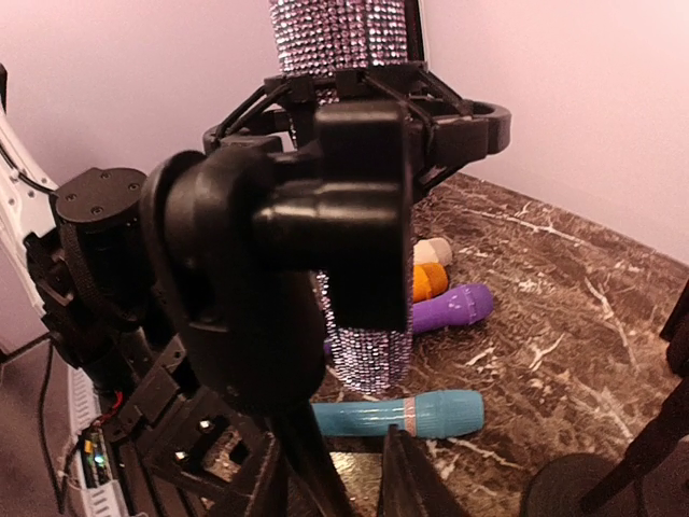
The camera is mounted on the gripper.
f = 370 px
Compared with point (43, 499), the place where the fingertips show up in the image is higher.
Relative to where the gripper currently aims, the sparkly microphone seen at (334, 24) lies 0.0 inches left and 4.3 inches up.
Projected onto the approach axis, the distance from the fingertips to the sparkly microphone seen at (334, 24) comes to 1.8 inches.
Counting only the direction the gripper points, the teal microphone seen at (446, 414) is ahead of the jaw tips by 5.5 inches.
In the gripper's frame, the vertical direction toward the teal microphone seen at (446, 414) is down.
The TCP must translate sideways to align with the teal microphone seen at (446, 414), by 3.7 inches right.
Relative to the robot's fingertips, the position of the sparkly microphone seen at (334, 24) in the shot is higher.
